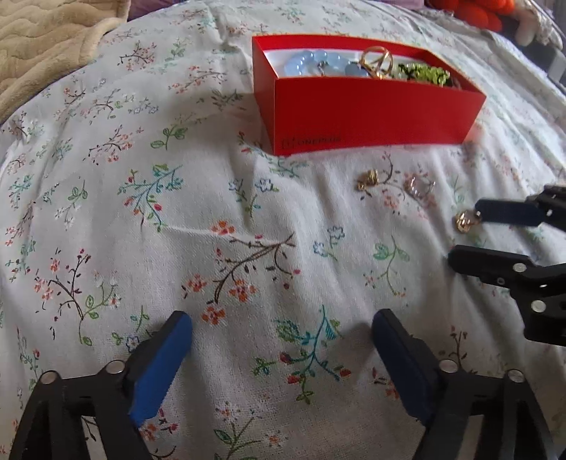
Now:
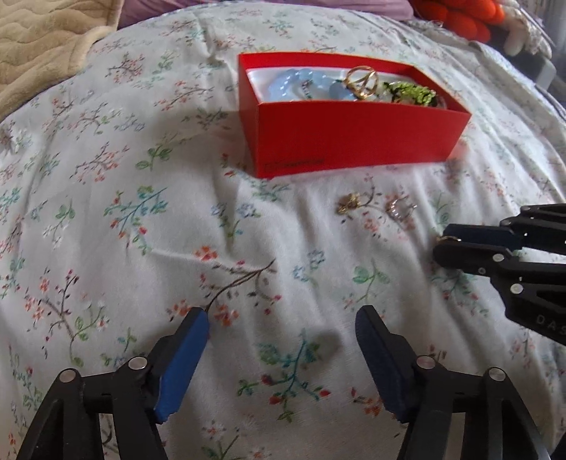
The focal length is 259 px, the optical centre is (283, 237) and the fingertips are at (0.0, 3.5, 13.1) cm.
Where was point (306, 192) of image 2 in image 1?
[324, 168]
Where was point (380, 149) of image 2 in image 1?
[397, 128]
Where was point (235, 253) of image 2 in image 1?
[253, 227]
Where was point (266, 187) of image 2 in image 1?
[283, 164]
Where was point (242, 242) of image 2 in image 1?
[260, 217]
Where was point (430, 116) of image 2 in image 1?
[446, 97]
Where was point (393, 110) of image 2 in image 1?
[409, 89]
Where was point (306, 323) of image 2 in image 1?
[326, 299]
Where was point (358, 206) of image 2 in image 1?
[377, 183]
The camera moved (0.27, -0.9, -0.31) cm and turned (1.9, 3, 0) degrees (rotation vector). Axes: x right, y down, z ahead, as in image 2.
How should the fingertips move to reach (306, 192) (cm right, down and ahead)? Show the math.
Same point in image 1: (324, 168)
Lens distortion: too large to triangulate
Depth ≈ 16.4 cm
Right of the camera = (x − centre x) × depth ÷ focal length = (306 − 283) × 16.4 ÷ 259 = 1.5 cm
Down from the camera = (y − centre y) × depth ÷ focal length = (192 − 237) × 16.4 ÷ 259 = -2.8 cm
From the fingertips = (right, down, depth) − fingertips = (1.5, -2.8, 16.4) − (0.0, 3.5, 13.1) = (1.5, -6.3, 3.3) cm
Between the fingers? no
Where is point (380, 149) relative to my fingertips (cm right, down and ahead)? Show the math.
Same point in image 1: (397, 128)
Lens distortion: too large to triangulate
Depth ≈ 17.1 cm
Right of the camera ≈ 7.1 cm
Down from the camera ≈ -6.5 cm
From the fingertips = (right, down, depth) − fingertips = (7.1, -6.5, 17.1) − (0.0, 3.5, 13.1) = (7.1, -10.0, 4.0) cm
Between the fingers? no
